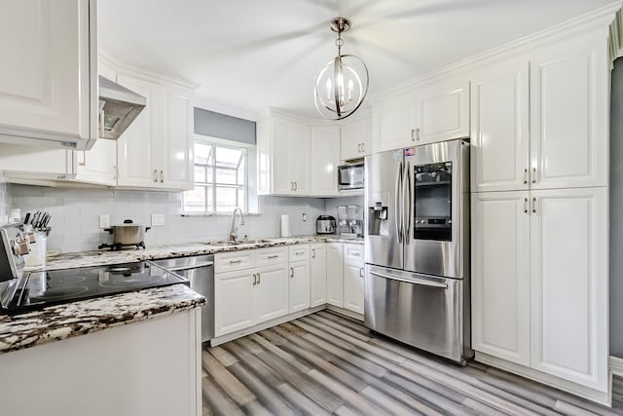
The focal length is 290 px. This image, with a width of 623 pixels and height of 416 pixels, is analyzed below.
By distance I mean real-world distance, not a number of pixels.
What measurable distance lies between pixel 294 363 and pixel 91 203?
7.24ft

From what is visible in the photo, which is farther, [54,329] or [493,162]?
[493,162]

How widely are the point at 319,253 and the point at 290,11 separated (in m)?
2.49

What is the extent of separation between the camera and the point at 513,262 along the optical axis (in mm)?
2188

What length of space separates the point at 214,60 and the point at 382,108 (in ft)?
5.42

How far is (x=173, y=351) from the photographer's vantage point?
108cm

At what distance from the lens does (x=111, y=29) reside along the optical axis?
194 centimetres

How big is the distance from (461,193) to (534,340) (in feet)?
3.81

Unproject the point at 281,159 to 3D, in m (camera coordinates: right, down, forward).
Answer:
(-0.37, -0.60, 3.60)

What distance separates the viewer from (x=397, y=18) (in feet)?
6.10

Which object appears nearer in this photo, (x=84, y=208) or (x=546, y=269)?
(x=546, y=269)

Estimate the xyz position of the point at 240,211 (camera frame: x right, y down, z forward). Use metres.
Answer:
(-0.81, 0.04, 3.36)

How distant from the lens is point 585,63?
6.27 ft

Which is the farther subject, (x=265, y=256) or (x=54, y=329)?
(x=265, y=256)

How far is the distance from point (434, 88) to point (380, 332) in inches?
91.5

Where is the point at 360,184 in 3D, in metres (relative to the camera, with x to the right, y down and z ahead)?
(0.60, -0.29, 3.59)

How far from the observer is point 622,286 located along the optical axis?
86.9 inches

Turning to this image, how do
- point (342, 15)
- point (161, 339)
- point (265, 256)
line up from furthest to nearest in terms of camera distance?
point (265, 256) → point (342, 15) → point (161, 339)

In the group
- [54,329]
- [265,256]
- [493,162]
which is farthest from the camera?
[265,256]

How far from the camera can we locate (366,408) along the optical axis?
184 cm

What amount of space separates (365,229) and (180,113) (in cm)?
212

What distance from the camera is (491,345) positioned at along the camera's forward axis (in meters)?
2.29

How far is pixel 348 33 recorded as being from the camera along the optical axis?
203 cm
